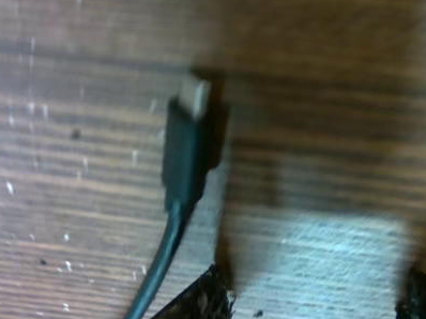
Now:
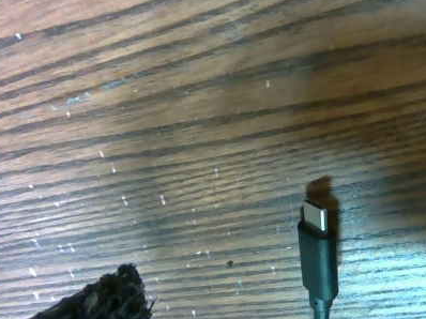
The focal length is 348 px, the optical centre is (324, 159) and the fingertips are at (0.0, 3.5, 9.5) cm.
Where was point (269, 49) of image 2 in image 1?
out of view
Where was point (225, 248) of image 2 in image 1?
[72, 111]
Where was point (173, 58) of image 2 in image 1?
out of view
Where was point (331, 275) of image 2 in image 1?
[194, 171]
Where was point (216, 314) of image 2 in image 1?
[43, 195]
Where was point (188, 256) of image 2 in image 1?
[14, 106]
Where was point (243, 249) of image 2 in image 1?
[98, 119]
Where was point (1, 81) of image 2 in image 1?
out of view
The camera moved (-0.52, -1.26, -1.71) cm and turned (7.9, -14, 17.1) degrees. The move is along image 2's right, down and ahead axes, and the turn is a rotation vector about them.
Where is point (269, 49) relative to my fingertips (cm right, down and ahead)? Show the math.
In image 1: out of view, so can't triangulate
Depth by eye ≈ 8.2 cm
Right of the camera = (x - centre x) * depth / focal length = (269 - 324) * 8.2 / 348 = -1.3 cm
Down from the camera = (y - centre y) * depth / focal length = (49 - 159) * 8.2 / 348 = -2.6 cm
Offset = (right, down, depth) - fingertips = (-1.3, -2.6, 8.2) - (0.0, 3.5, 9.5) = (-1.3, -6.1, -1.3) cm
Between the fingers? no
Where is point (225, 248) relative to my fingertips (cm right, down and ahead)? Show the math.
In image 1: (72, 111)
Lens distortion: small
With the camera's turn undone = (72, 111) rotated by (-7.9, 14, -17.1) degrees = (187, 217)
Disparity in x = 187 - 225 = -38 px
Pixels from centre = 187 - 324 = -137 px
Depth = (focal length * move right - pixels from centre * move ahead) / disparity = (348 * (-0.52) - (-137) * (-1.71)) / (-38) = (-180.96 - 234.27) / (-38) = -415.23 / (-38) = 10.9 cm
Right of the camera = (x - centre x) * depth / focal length = (225 - 324) * 10.9 / 348 = -3.1 cm
Down from the camera = (y - centre y) * depth / focal length = (248 - 159) * 10.9 / 348 = 2.8 cm
Offset = (right, down, depth) - fingertips = (-3.1, 2.8, 10.9) - (0.0, 3.5, 9.5) = (-3.1, -0.7, 1.4) cm
Between the fingers? no
